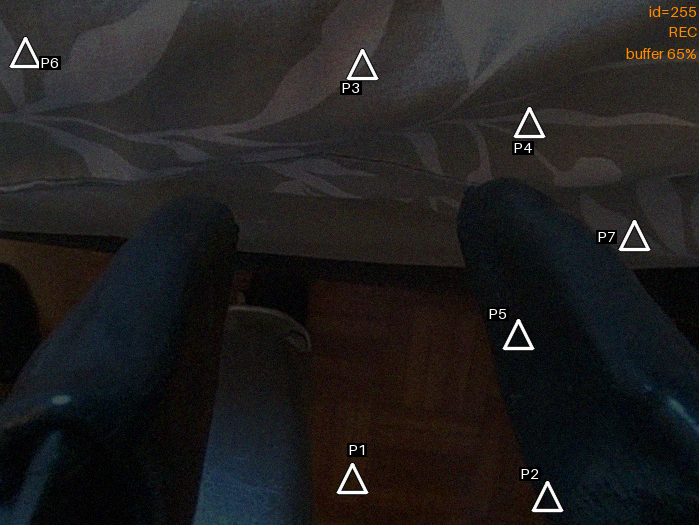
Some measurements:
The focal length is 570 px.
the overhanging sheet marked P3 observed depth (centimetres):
12
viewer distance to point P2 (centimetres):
7
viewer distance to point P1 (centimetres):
70
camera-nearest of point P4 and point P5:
point P5
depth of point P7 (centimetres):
20
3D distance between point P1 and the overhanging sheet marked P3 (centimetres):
66
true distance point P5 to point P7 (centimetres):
15
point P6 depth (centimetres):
12
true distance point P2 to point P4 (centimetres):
10
